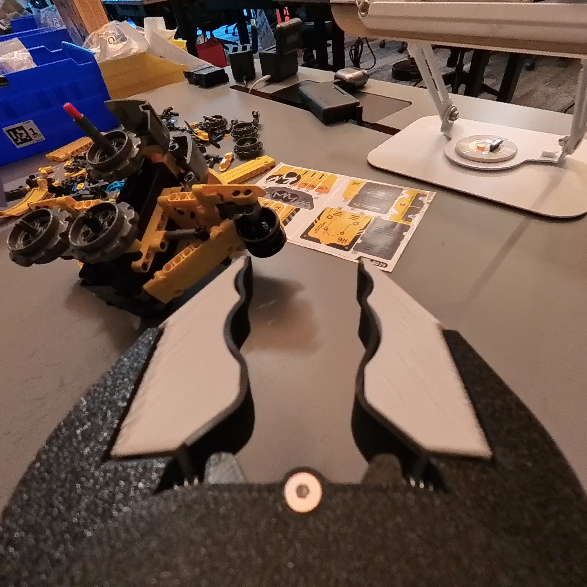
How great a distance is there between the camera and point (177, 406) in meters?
0.072

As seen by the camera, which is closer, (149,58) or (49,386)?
(49,386)

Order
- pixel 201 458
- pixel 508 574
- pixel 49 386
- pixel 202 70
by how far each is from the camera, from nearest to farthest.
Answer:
pixel 508 574 < pixel 201 458 < pixel 49 386 < pixel 202 70

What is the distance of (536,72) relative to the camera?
2.471 meters

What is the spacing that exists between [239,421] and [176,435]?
1.3 cm

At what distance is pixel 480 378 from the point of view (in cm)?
7.5

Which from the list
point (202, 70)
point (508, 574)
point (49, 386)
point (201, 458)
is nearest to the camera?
point (508, 574)

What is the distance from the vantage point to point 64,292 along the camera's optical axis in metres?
0.287

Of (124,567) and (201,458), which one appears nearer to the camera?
(124,567)

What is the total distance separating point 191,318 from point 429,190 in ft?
0.996

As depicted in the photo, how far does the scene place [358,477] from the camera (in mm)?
158

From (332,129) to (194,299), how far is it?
1.410 feet

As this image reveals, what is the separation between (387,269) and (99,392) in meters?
0.218

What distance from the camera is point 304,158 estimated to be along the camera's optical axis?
0.403 m

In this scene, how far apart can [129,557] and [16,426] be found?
0.222m

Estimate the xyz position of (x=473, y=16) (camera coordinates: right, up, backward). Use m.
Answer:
(0.124, 0.190, -0.208)

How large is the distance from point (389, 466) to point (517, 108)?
1.808 ft

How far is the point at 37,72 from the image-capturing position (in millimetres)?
467

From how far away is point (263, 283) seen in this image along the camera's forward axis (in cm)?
26.0

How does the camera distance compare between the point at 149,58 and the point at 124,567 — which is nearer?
the point at 124,567

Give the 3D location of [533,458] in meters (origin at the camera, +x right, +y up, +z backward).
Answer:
(0.046, -0.032, -0.059)

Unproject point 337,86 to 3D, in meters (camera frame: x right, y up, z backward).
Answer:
(0.075, 0.342, -0.514)

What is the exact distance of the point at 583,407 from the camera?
0.533 feet
